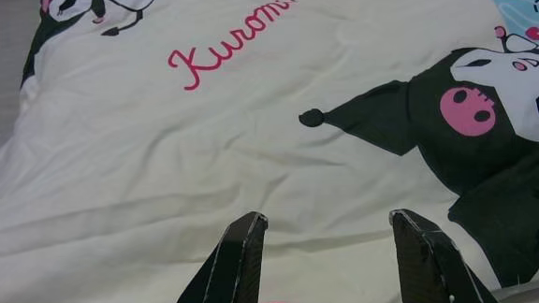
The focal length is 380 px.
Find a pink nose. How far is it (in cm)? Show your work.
Position in the image: (466, 108)
Edges: (441, 111), (494, 111)
Apparent size = 494 - 441 = 53 px
Real size ≈ 3.6 cm
Depth = focal length · real size / apparent size = 380 · 3.6 / 53 = 25.8 cm
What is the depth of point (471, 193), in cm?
24.4
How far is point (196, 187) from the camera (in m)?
0.235
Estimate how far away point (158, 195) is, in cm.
23.2
